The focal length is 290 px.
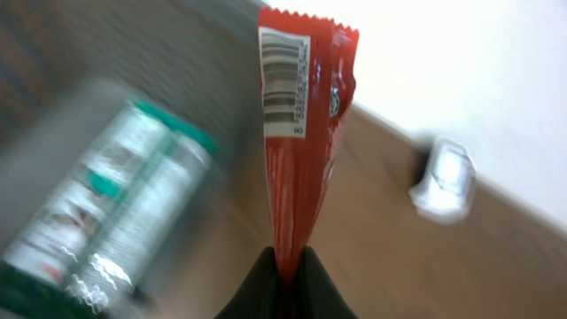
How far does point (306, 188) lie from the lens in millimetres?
80

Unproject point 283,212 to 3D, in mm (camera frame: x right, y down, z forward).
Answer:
(-1, 14, 79)

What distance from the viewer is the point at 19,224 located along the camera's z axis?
0.352m

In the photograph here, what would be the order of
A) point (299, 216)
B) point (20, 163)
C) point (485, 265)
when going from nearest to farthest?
point (299, 216), point (20, 163), point (485, 265)

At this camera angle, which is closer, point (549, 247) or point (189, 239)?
point (189, 239)

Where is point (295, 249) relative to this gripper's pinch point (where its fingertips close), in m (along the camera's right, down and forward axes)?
(0.004, -0.010, -0.018)

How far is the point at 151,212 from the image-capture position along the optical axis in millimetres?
409

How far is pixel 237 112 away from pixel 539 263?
76.8 cm

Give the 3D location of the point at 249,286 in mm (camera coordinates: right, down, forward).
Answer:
(-8, 29, 66)

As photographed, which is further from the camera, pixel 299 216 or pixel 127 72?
pixel 127 72

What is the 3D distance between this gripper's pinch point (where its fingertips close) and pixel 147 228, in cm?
36.8

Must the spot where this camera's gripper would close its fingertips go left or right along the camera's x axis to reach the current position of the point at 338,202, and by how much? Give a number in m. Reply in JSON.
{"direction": "right", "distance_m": 0.102}

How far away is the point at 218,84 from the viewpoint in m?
0.564

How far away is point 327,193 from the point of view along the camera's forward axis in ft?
1.807

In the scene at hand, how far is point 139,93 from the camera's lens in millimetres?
501

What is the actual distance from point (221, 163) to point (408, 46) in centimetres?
38.1

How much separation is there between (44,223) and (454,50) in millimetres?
648

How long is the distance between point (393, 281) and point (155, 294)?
1.323ft

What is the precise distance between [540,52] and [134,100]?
0.635m

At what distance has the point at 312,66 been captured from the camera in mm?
84

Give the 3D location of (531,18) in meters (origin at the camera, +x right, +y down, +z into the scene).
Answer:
(0.344, -0.199, 0.400)

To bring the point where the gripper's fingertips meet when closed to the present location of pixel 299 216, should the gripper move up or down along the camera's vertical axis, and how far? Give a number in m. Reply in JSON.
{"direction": "up", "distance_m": 0.018}

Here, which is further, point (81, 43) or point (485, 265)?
point (485, 265)

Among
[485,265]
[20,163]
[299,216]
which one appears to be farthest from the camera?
[485,265]

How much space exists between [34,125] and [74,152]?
0.082m

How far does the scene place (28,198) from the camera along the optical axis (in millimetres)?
365

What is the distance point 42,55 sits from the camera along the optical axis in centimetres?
46.7
